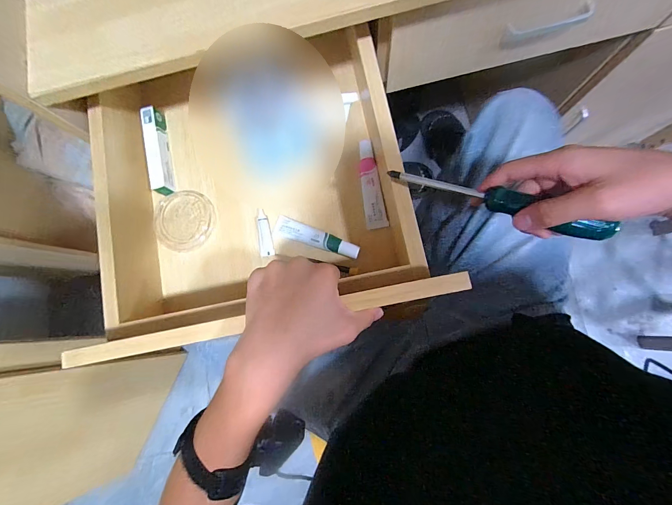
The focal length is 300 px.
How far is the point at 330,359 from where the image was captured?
1.563ft

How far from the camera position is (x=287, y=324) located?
0.232 metres

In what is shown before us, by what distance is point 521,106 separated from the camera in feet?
1.423

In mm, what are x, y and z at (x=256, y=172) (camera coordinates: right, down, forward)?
(-111, -110, 423)

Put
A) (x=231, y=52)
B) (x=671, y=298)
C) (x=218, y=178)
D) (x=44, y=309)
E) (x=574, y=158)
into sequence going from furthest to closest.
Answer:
(x=44, y=309) > (x=671, y=298) > (x=218, y=178) > (x=231, y=52) > (x=574, y=158)

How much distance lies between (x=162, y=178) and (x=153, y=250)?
0.321 ft

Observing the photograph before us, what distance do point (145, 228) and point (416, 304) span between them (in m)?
0.401

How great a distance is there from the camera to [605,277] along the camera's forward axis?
87.6 centimetres

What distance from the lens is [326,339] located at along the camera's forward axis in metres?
0.246

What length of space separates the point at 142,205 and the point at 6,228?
2.570 feet

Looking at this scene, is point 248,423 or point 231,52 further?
point 231,52

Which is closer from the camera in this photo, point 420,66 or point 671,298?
point 420,66

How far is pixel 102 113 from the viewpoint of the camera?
37.4 centimetres

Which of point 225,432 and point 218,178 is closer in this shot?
point 225,432

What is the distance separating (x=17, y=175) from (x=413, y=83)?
107.6 cm

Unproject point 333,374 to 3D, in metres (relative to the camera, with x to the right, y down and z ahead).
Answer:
(-0.004, 0.189, 0.470)

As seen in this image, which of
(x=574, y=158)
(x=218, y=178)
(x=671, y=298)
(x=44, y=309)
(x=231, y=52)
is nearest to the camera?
(x=574, y=158)

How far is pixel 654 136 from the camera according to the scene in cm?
85.8

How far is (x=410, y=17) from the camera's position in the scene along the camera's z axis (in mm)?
340

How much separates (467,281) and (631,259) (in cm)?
92.4

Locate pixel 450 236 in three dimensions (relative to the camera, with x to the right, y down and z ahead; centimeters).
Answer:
(18.9, -2.6, 50.4)

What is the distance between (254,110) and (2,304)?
3.440ft

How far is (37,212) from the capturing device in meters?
0.888
